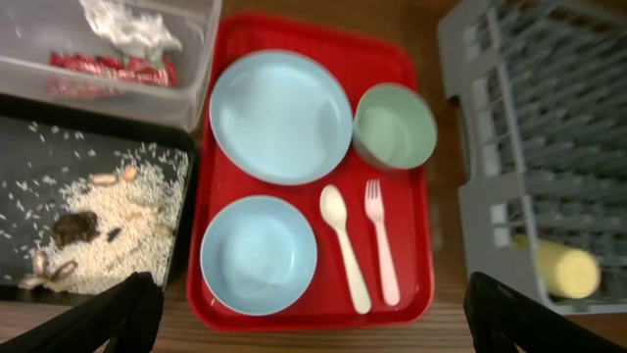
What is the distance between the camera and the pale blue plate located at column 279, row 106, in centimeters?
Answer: 42.5 cm
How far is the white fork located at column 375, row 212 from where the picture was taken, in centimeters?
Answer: 41.6 cm
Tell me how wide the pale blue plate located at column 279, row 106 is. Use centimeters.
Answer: 18.4 cm
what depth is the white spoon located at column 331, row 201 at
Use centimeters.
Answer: 39.9 cm
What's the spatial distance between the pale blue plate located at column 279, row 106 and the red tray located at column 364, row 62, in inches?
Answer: 6.4 in
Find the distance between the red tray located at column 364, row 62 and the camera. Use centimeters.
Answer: 48.9 cm
